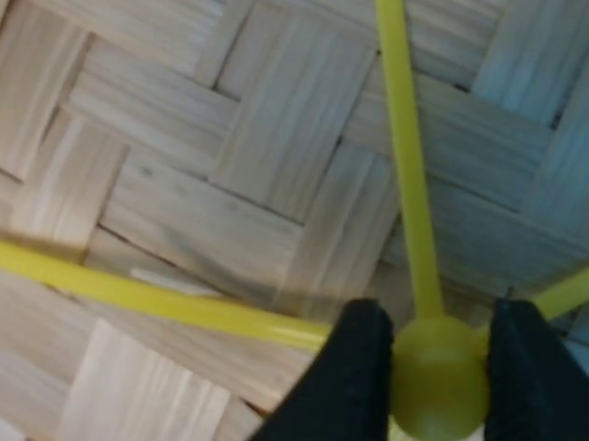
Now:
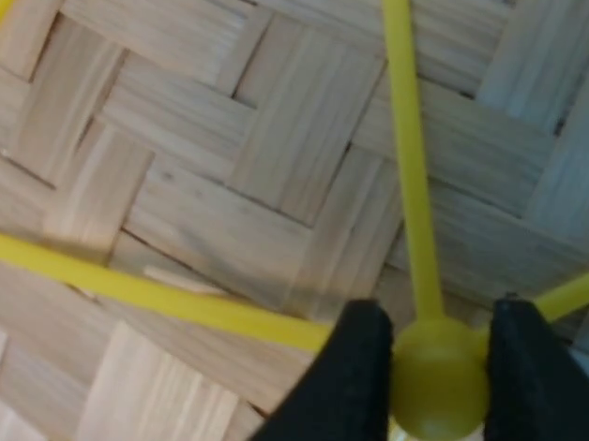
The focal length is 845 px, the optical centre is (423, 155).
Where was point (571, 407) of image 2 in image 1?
on the gripper
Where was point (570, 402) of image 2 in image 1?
on the gripper
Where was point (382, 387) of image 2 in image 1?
on the gripper
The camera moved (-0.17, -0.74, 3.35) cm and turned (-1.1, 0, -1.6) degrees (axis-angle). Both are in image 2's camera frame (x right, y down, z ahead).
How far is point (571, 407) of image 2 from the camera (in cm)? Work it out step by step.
In image 1: it moves with the camera, so can't triangulate
Estimated depth ~ 8.7 cm
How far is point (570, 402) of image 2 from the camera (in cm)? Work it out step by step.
In image 1: it moves with the camera, so can't triangulate
Estimated depth ~ 8.8 cm
